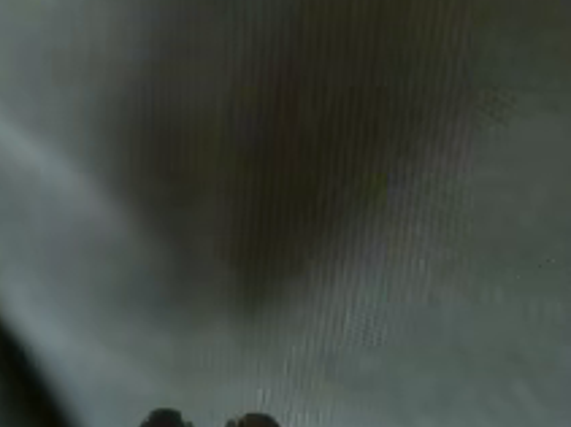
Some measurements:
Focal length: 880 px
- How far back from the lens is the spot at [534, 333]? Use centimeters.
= 13.5
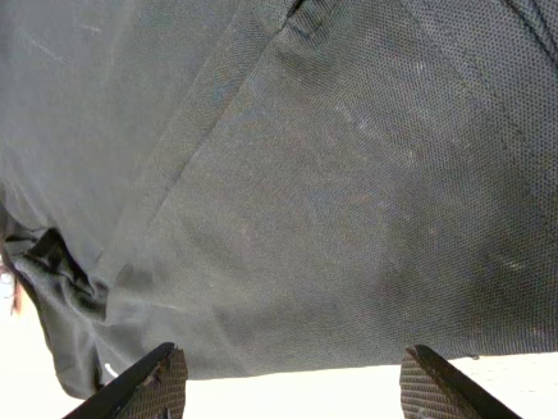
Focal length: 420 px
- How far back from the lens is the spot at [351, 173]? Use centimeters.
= 15.1
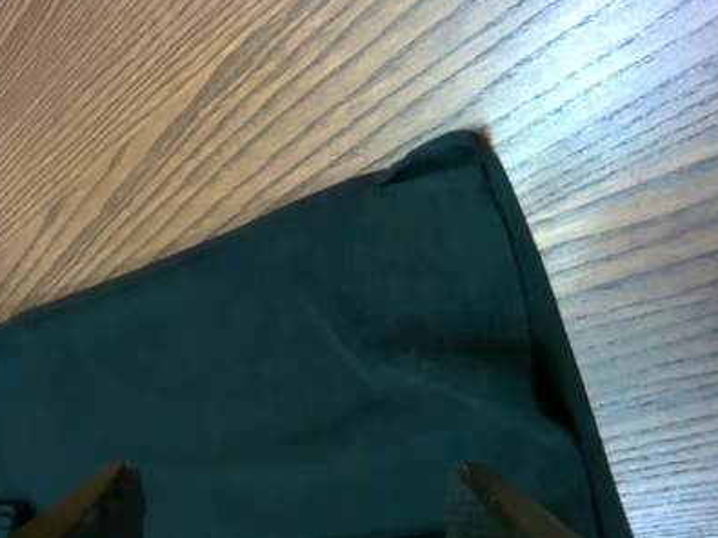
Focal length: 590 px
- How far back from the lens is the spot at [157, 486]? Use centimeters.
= 35.6
